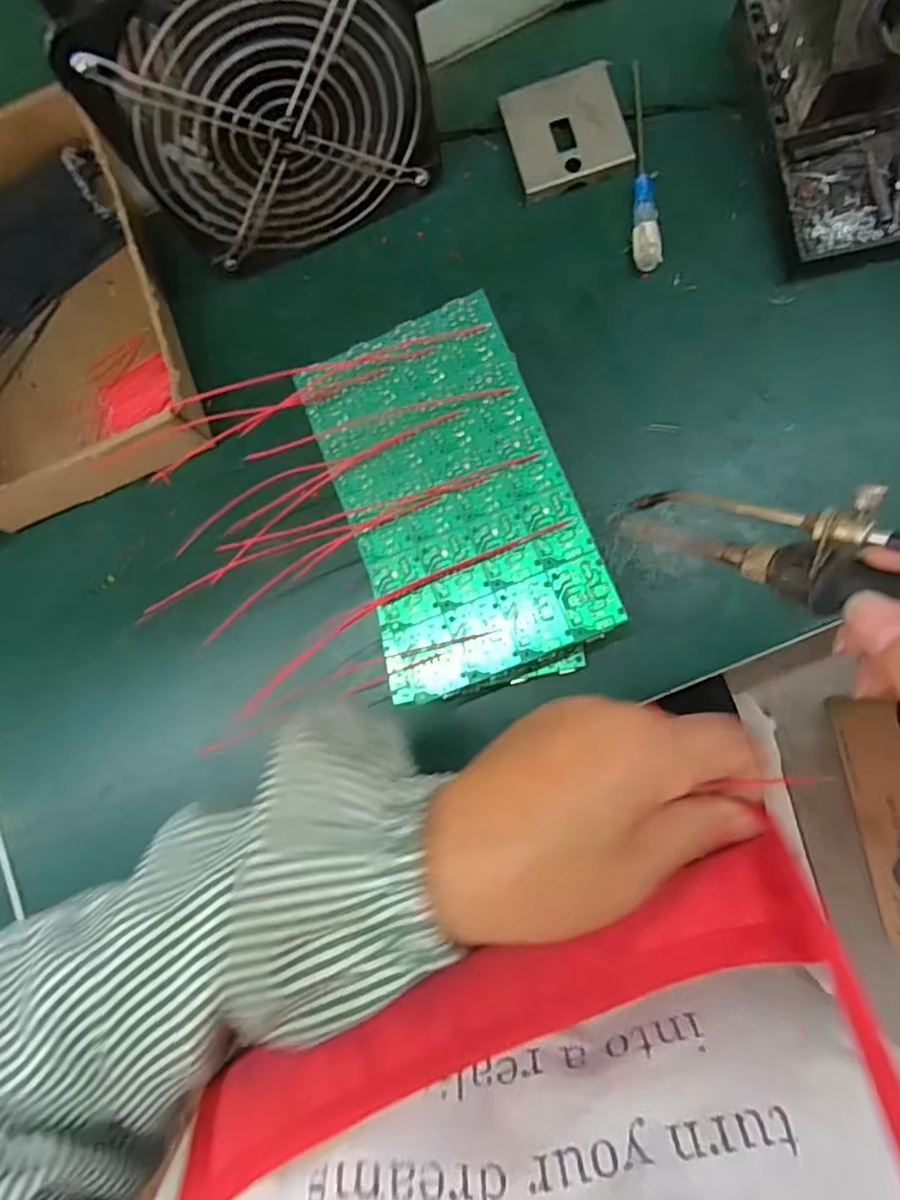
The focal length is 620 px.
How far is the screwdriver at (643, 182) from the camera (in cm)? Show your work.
Opposite edges: (638, 61), (637, 271)
Physical size across the line of sight ≈ 11.8 cm
Size in the image = √((638 − 637)² + (271 − 61)²) = 210 px
Distance from the camera = focal length × physical size ÷ size in the image = 620 × 11.8 ÷ 210 = 34.8 cm
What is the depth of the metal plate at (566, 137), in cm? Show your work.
Opposite edges: (509, 146), (621, 112)
Physical size across the line of sight ≈ 6.7 cm
Size in the image = √((621 − 509)² + (146 − 112)²) = 117 px
Distance from the camera = focal length × physical size ÷ size in the image = 620 × 6.7 ÷ 117 = 35.5 cm
